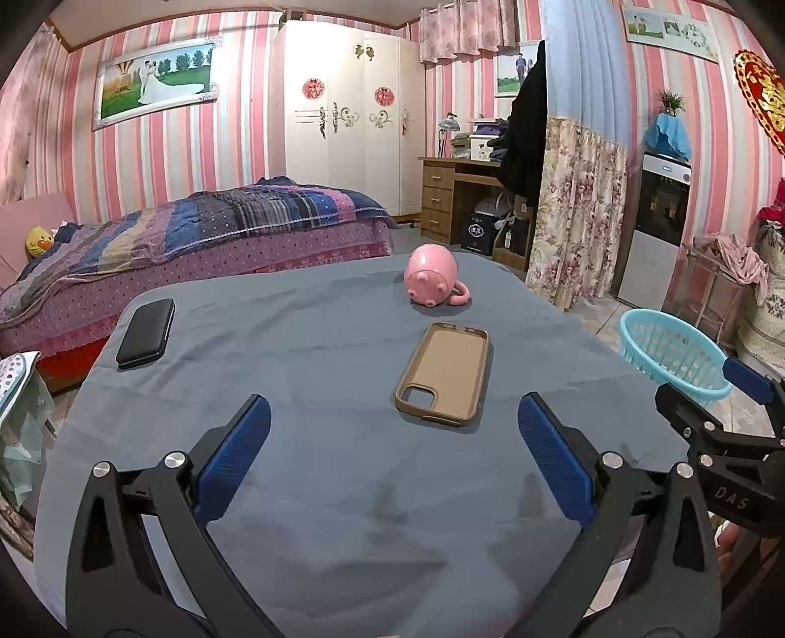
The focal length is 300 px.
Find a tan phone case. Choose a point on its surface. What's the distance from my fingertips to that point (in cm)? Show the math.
Where the fingertips would meet: pixel (391, 391), depth ~ 13.1 cm
Tan phone case: pixel (444, 375), depth ~ 30.3 cm
Forward = object depth - fingertip depth = 30.3 - 13.1 = 17.2 cm
Right of the fingertips ~ 5.3 cm
Down from the fingertips ~ 3.0 cm
Distance = sqrt(forward**2 + right**2 + down**2) = sqrt(17.2**2 + 5.3**2 + 3.0**2) = 18.2 cm
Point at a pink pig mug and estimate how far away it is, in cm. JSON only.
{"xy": [434, 283], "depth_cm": 41.3}
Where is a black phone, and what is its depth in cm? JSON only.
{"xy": [145, 334], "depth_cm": 32.5}
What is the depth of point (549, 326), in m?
0.392
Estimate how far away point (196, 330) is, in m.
0.361
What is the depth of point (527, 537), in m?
0.151
